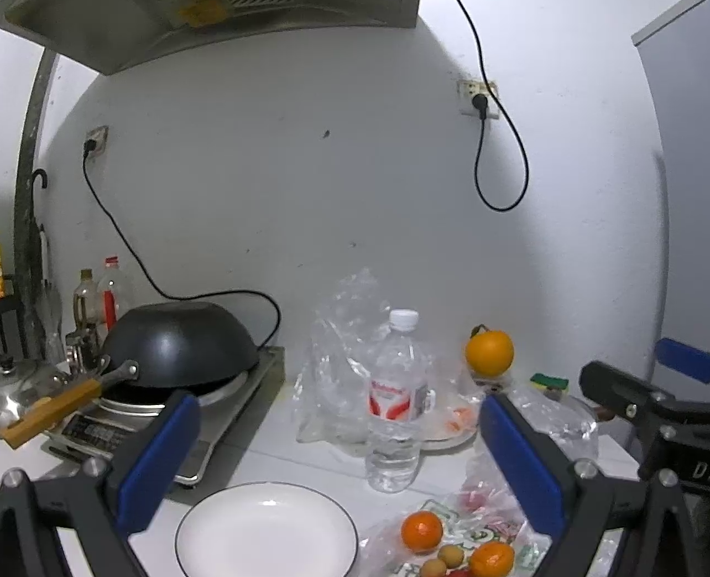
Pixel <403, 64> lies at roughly 63.2 cm from the camera.
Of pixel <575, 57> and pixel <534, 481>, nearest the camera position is pixel <534, 481>.
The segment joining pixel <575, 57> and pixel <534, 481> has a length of 99.8 cm.
